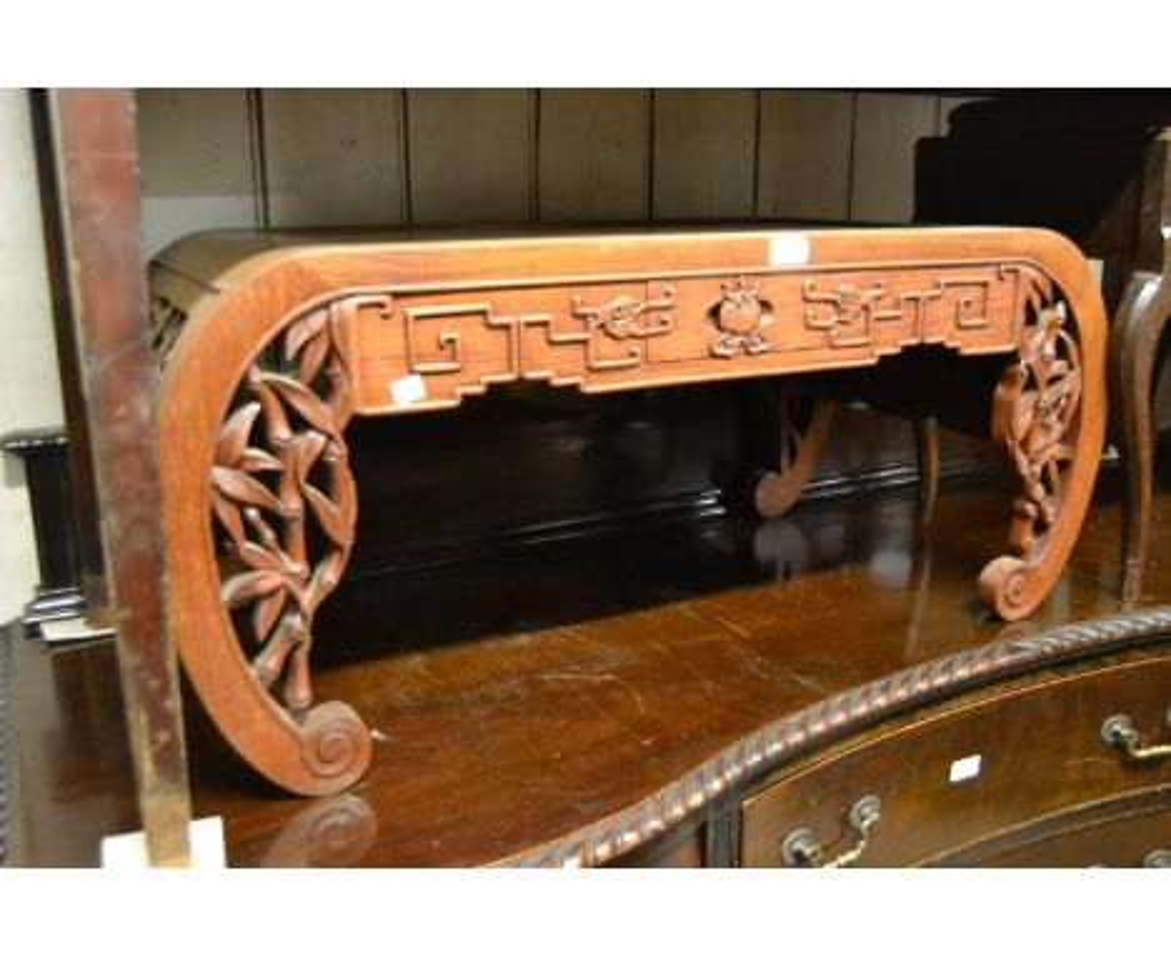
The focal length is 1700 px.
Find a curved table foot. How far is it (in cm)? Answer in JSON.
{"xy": [263, 539], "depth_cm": 112.9}
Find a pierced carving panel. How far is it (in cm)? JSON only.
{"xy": [286, 501], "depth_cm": 112.2}
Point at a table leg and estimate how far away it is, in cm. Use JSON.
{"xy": [1047, 446], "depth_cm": 142.6}
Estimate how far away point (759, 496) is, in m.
1.765
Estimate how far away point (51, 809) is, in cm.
118.2
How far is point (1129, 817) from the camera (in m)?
1.499
